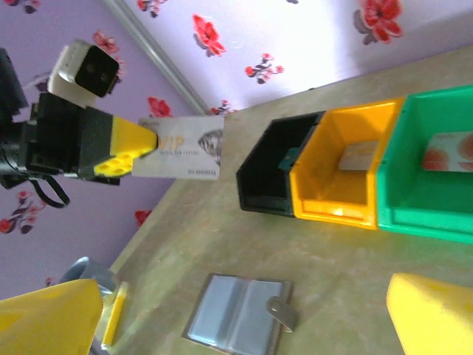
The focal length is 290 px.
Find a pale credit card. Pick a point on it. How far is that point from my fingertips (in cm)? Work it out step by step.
Where the fingertips would meet: pixel (243, 290), depth ≈ 9.3 cm
Pale credit card: pixel (188, 153), depth ≈ 24.7 cm
Forward = object depth - fingertip depth = 24.7 - 9.3 = 15.4 cm
Right of the fingertips ≈ -4.5 cm
Down from the fingertips ≈ -5.8 cm
Straight-line distance = √(forward² + right² + down²) = √(15.4² + (-4.5)² + (-5.8)²) = 17.1 cm
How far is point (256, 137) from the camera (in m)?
0.73
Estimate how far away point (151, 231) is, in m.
0.71
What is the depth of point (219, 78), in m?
0.86
